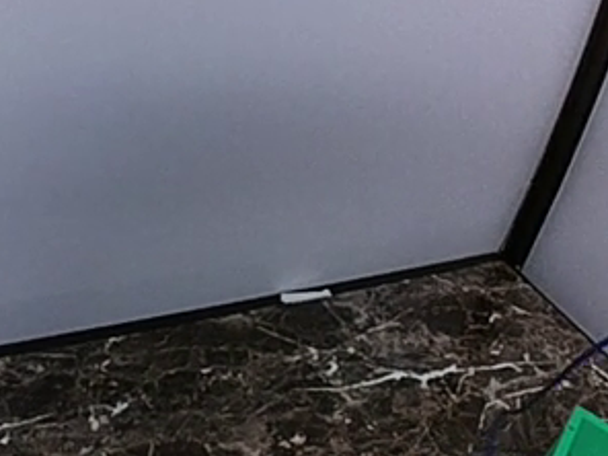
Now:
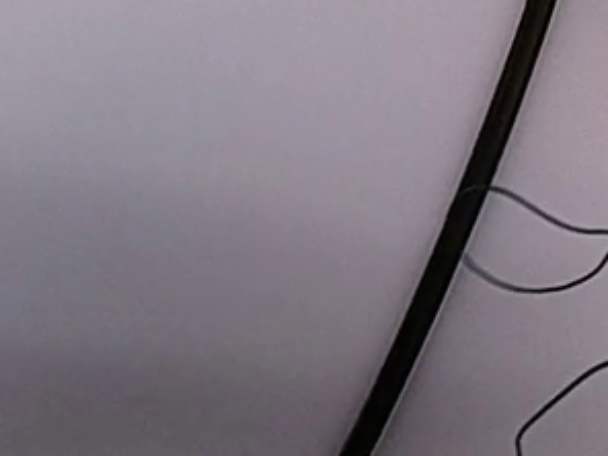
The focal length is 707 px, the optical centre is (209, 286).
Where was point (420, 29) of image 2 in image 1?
out of view
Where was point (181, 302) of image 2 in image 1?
[348, 63]
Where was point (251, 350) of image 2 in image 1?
[424, 107]
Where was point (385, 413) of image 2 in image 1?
[562, 168]
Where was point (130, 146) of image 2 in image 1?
out of view
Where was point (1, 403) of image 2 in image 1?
[170, 188]
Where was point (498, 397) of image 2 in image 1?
out of view
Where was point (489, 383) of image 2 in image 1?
out of view
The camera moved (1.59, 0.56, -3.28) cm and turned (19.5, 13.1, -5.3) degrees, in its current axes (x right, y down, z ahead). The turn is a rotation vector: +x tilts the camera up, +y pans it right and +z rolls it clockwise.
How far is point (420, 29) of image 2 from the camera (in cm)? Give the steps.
Same point in image 1: out of view, so can't triangulate
Depth ~ 75.4 cm
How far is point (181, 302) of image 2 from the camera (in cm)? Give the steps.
Same point in image 1: (348, 63)
Lens distortion: too large to triangulate
Depth ~ 72.1 cm
